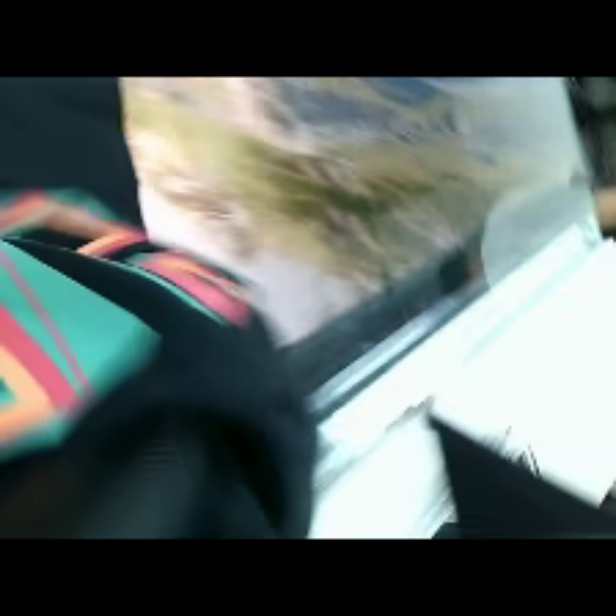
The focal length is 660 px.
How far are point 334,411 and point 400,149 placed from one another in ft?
0.708

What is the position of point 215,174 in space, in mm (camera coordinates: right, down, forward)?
(-43, -85, 392)

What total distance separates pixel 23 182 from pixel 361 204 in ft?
0.810

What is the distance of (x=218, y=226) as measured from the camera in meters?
0.390

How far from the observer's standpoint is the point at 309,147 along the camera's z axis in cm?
44.9

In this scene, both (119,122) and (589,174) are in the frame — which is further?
(589,174)

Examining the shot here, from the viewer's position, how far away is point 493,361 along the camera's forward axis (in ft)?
1.924

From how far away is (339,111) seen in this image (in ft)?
1.552

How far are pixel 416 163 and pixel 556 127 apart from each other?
0.269 m

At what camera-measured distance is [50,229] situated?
319 mm

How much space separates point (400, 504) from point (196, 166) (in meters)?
0.282

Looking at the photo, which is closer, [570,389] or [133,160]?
[133,160]

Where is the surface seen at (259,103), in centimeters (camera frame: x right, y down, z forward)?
(-1.8, -13.8, 42.2)

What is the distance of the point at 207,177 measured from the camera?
0.388 meters

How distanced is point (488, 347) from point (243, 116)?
30.7 cm

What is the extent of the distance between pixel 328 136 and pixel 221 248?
0.132 metres

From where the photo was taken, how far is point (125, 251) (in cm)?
34.6

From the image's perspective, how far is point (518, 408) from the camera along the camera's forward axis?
0.611 metres

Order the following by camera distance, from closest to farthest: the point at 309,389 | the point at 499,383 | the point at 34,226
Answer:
1. the point at 34,226
2. the point at 309,389
3. the point at 499,383

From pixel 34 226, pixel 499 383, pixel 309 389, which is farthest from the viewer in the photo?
pixel 499 383

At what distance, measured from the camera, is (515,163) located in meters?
0.641

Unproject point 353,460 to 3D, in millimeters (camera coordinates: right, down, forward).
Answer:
(45, 98, 455)

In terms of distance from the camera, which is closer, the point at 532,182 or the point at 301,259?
the point at 301,259
